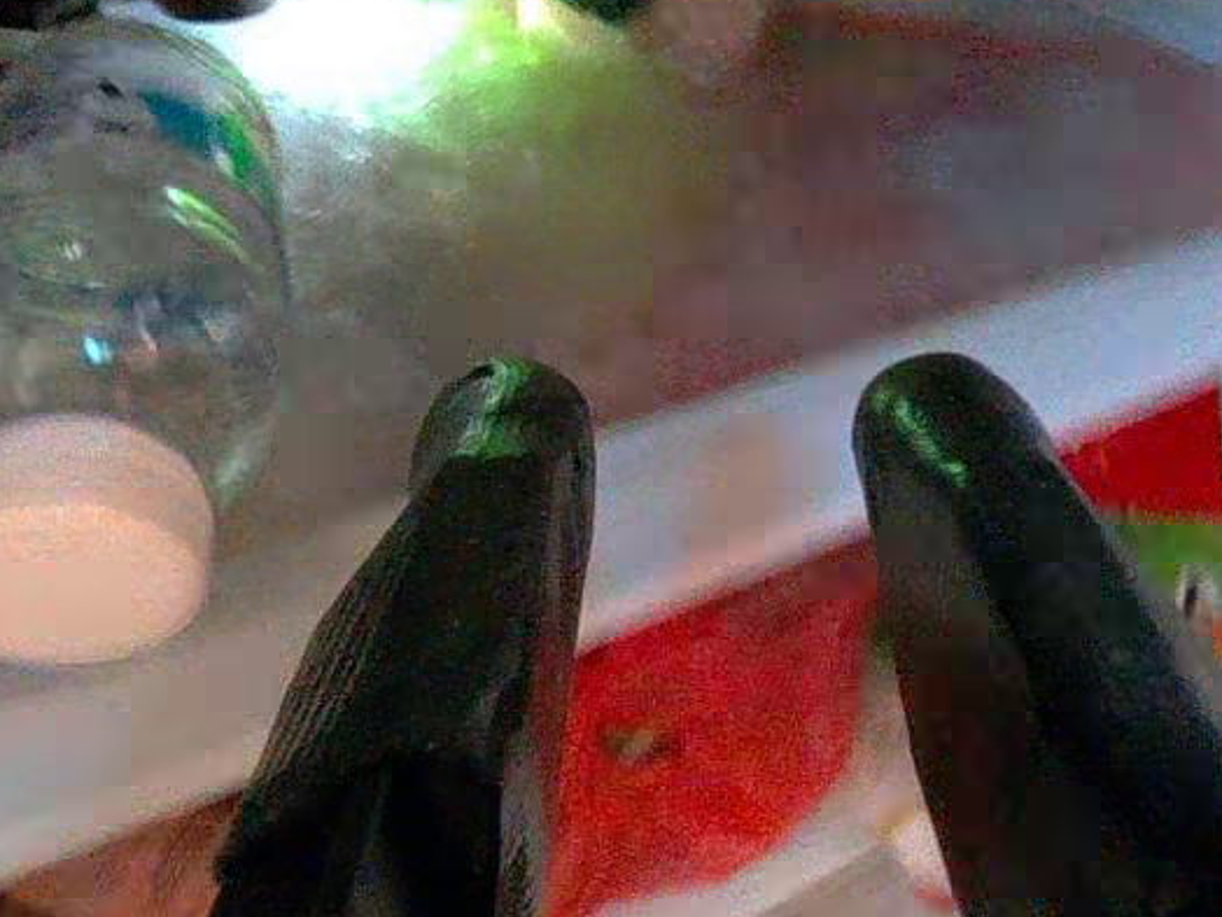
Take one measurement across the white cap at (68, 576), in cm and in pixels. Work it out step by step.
Real size ≈ 3.0 cm
Edges: (68, 416), (68, 663)
Size in the image = 663 - 416 = 247 px
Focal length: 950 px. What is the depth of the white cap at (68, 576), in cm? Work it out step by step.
Depth = focal length * real size / size in the image = 950 * 3.0 / 247 = 11.5 cm
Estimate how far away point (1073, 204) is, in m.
0.25
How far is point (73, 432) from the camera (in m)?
0.11
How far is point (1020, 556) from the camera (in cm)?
6.7
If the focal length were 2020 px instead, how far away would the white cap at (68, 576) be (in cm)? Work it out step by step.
Depth = focal length * real size / size in the image = 2020 * 3.0 / 247 = 24.5 cm
